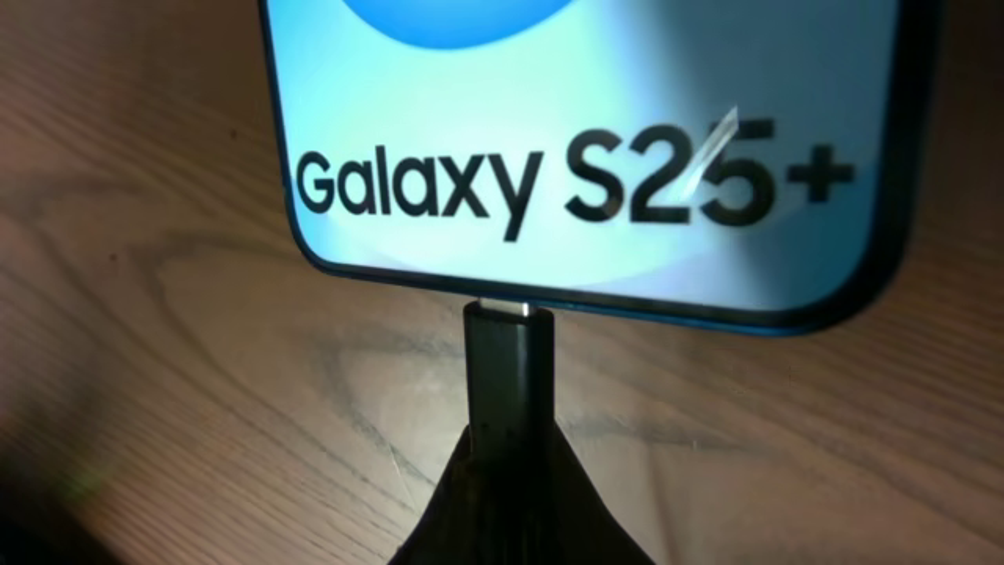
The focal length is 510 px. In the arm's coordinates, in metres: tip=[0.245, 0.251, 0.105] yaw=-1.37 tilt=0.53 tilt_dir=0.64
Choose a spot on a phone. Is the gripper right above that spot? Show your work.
Phone: at (639, 157)
Going straight down, the gripper lands at: (566, 379)
Gap right in the picture ≈ 0.025 m
Gap up in the picture ≈ 0.045 m
Picture right, in the arm's axes = (cos(yaw), sin(yaw)) = (cos(-1.37), sin(-1.37)) = (0.199, -0.980)
Picture up, in the arm's axes = (-sin(yaw), cos(yaw)) = (0.980, 0.199)
Move = gap right * picture right + gap up * picture up = 0.025 * (0.199, -0.980) + 0.045 * (0.980, 0.199) = (0.049, -0.016) m
Goal = tip + move = (0.245, 0.251) + (0.049, -0.016) = (0.294, 0.235) m
Length of the move = sqrt(0.049^2 + (-0.016)^2) = 0.052 m
Lined up (within 0.02 m)? 0.052 >= 0.02, so no
